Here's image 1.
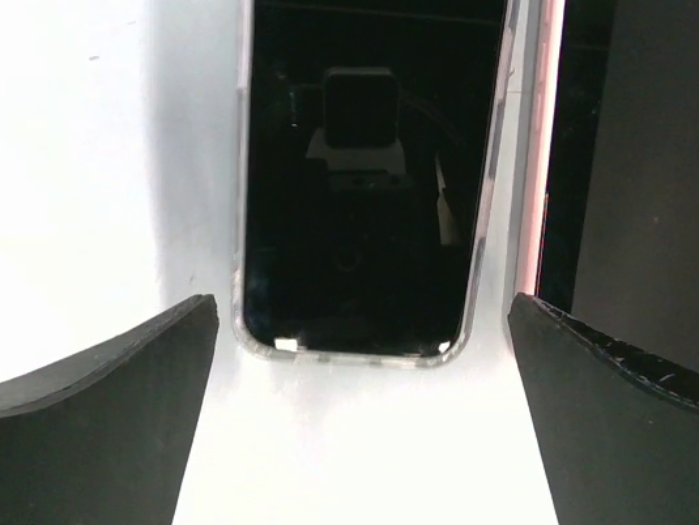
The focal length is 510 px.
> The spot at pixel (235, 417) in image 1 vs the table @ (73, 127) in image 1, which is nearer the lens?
The table @ (73, 127) in image 1.
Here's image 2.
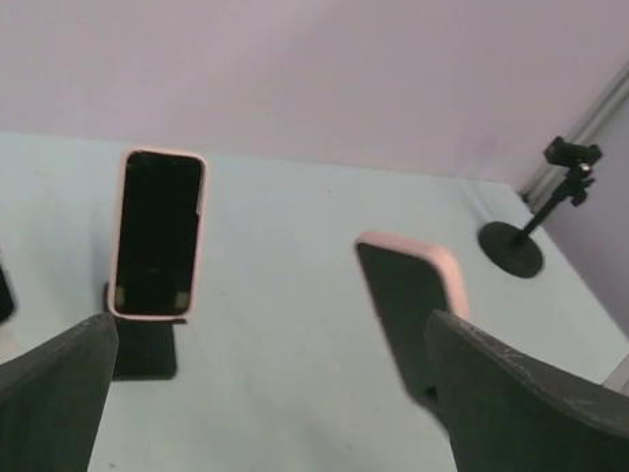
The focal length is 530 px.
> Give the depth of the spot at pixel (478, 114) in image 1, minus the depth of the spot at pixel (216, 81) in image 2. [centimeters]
-54.2 cm.
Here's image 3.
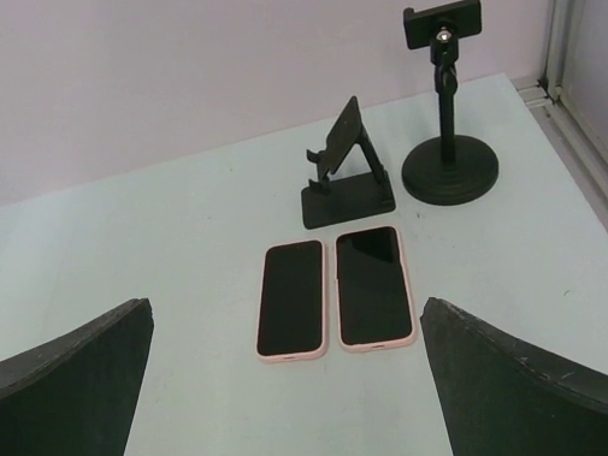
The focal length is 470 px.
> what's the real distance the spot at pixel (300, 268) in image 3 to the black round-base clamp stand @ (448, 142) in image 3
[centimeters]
22.4 cm.
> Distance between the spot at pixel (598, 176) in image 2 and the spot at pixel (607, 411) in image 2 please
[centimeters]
99.5 cm.
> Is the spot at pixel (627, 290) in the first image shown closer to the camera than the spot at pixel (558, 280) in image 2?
Yep.
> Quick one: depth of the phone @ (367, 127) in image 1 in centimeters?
14.7 cm.
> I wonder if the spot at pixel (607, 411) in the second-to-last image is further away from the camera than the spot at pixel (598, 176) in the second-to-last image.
Nope.
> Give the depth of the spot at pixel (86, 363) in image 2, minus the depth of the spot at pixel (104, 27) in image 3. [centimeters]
-48.7 cm.
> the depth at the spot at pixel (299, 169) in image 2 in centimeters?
81.8 cm.
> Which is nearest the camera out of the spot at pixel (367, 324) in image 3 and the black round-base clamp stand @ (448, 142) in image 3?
The spot at pixel (367, 324) in image 3.
